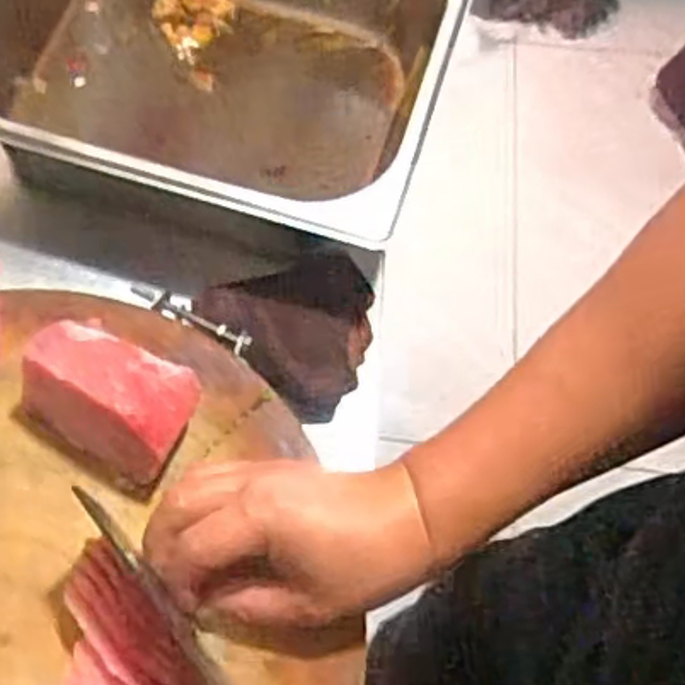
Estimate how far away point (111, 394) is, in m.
0.50
